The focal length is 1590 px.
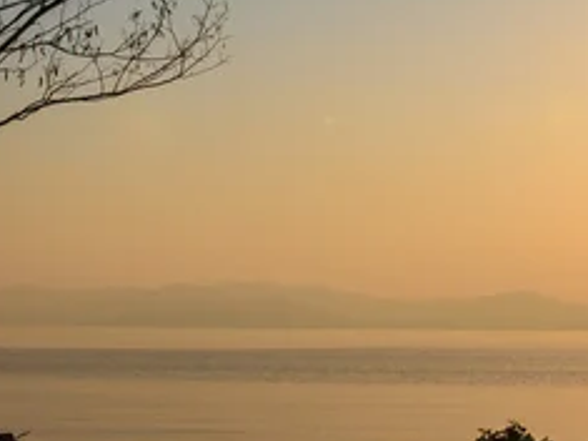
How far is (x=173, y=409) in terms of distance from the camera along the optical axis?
69.9 metres

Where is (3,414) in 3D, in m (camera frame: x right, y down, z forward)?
(-11.48, 7.68, 66.09)

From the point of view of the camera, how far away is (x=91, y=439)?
51.0m

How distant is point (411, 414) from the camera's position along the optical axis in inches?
2660

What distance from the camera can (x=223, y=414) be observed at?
67.0 metres

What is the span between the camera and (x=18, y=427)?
192ft

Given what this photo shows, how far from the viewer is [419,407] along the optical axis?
242 feet

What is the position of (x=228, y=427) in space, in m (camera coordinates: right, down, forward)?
(-2.28, 7.40, 58.65)

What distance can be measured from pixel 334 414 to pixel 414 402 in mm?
11896

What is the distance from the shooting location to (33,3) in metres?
15.9

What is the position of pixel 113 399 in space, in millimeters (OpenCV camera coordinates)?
(-8522, 8512, 78570)

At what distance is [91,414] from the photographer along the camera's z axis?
215 ft

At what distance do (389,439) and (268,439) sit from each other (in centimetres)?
390

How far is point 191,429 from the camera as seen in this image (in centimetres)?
5667
